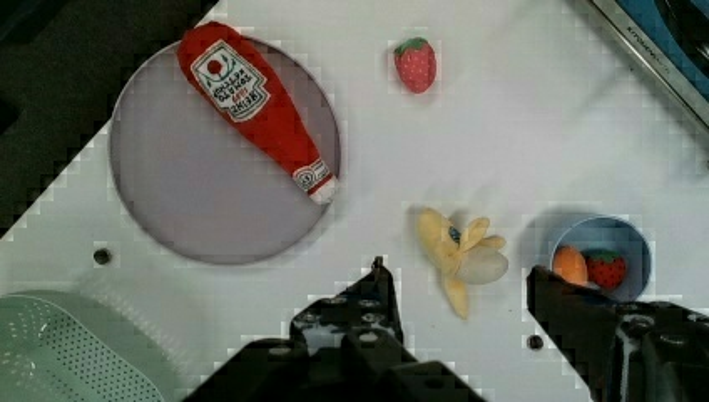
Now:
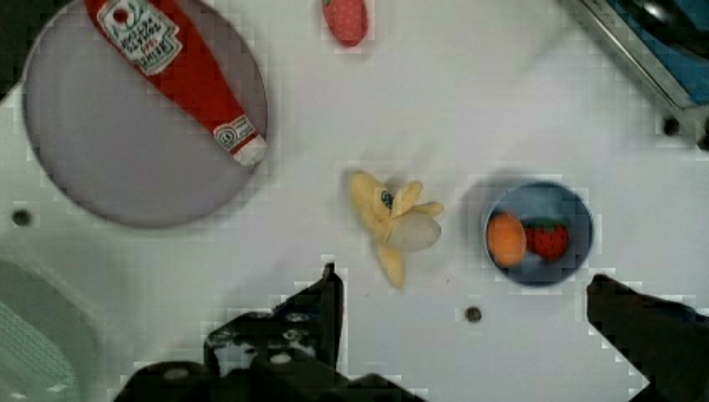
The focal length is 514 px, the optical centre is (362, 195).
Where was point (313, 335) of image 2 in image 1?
on the gripper
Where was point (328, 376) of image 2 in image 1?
on the gripper
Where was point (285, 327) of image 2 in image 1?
on the gripper
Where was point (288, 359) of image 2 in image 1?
on the gripper
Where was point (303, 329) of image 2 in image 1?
on the gripper
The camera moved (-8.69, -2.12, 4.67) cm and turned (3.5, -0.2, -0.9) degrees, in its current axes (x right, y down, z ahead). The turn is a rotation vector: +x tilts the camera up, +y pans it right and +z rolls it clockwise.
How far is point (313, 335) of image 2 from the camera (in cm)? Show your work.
Same point in image 1: it moves with the camera, so can't triangulate
Estimated depth ≈ 11.3 cm
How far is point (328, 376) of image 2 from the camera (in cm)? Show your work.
Same point in image 1: it moves with the camera, so can't triangulate
Estimated depth ≈ 9.6 cm
